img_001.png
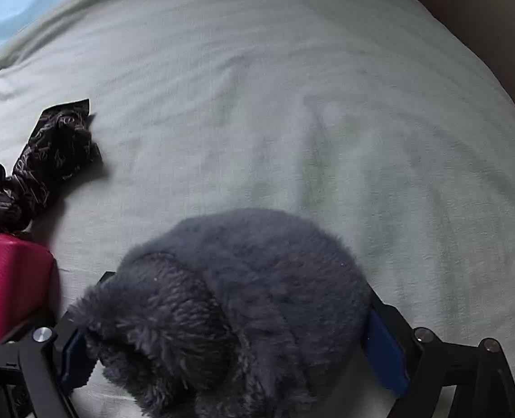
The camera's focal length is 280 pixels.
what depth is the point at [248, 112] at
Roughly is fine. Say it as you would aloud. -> seventeen centimetres
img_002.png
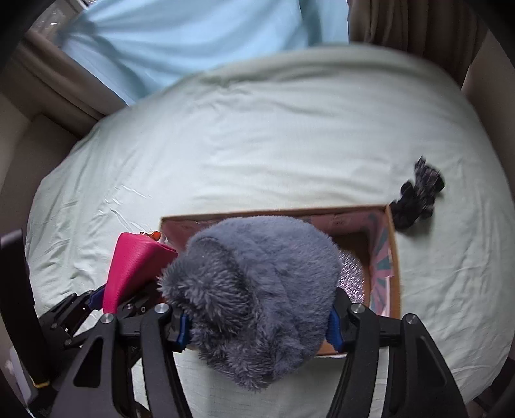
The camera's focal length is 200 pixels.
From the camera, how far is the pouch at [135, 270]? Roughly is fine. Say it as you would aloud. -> thirteen centimetres
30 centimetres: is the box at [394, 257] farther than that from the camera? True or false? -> false
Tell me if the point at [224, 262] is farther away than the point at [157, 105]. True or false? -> false
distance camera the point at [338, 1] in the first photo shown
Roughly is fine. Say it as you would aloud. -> twenty-two centimetres
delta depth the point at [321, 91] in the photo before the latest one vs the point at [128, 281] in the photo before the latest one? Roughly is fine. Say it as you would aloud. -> ten centimetres
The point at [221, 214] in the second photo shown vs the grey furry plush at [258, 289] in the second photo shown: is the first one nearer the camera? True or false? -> false
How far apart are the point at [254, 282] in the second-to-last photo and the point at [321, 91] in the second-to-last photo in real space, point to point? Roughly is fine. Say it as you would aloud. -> fifteen centimetres
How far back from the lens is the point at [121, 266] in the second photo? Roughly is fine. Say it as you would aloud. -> thirteen centimetres
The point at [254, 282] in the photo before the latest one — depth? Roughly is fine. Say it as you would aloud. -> seven centimetres
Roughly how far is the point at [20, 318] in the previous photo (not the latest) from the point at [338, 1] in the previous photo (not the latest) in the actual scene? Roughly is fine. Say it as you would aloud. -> thirty-eight centimetres
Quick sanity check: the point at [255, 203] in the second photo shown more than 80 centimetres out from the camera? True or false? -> false
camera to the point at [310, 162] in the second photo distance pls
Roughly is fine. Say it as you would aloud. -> thirty-four centimetres
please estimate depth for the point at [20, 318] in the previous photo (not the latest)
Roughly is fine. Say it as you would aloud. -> eleven centimetres
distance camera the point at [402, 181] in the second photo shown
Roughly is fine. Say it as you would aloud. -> twenty-eight centimetres
